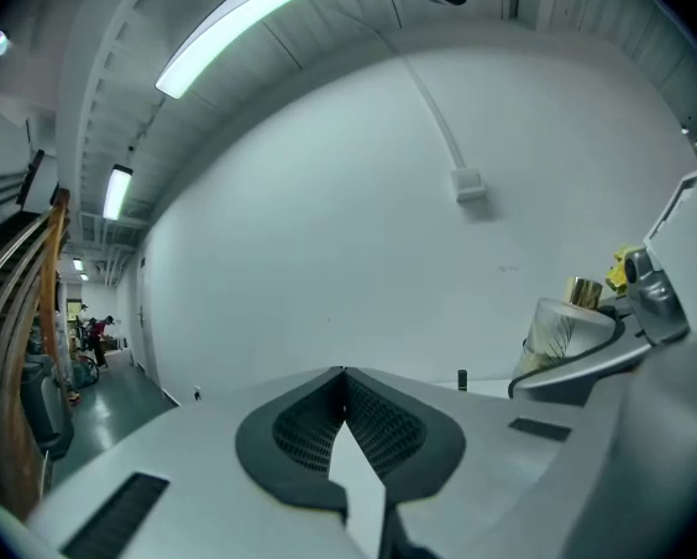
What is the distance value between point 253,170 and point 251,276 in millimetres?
594

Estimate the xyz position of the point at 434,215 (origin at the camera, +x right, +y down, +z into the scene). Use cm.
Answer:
(26.5, -19.6, 53.1)

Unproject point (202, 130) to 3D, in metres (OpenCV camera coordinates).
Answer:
(-1.258, -1.285, 1.086)

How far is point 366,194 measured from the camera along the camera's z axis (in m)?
0.619

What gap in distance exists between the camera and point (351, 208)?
637 mm

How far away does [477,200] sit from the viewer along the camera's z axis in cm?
48.0

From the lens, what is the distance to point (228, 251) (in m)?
0.900

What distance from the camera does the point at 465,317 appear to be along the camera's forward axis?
486mm

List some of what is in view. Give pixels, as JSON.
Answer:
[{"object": "bottle", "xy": [562, 329]}]

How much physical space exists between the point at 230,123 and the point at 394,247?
5.470 ft

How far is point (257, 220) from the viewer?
0.821m

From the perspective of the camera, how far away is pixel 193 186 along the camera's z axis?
119.8 centimetres

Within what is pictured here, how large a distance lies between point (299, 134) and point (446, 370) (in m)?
1.155

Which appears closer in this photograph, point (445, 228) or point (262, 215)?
point (445, 228)

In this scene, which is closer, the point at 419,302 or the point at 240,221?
the point at 419,302

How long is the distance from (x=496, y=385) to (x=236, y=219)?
1288 millimetres

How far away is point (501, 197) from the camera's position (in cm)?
45.2

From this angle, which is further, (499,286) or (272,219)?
(272,219)
